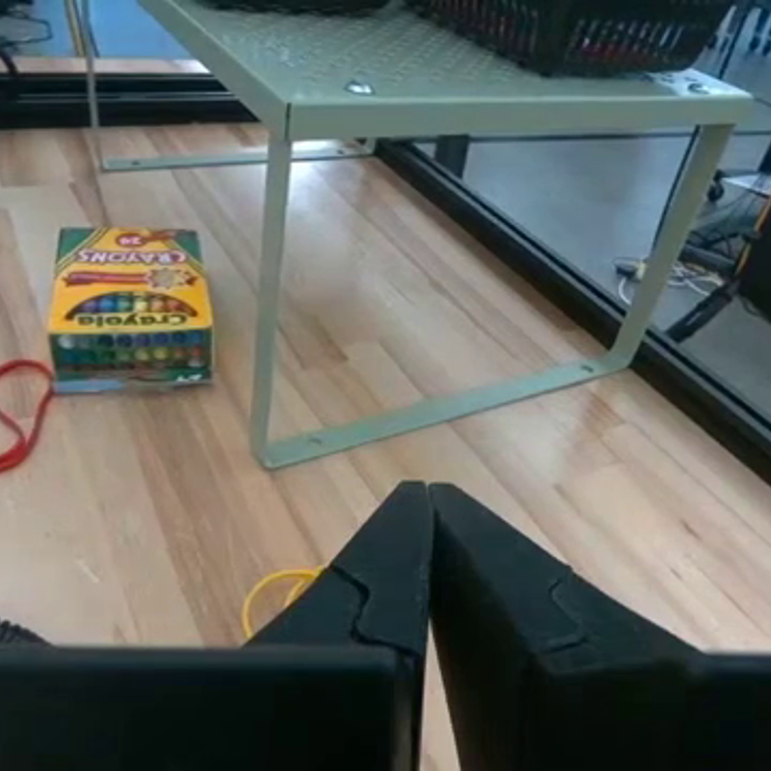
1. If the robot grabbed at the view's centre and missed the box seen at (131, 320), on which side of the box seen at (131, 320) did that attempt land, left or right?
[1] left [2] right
2
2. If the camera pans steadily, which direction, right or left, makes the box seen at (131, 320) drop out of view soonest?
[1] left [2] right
2
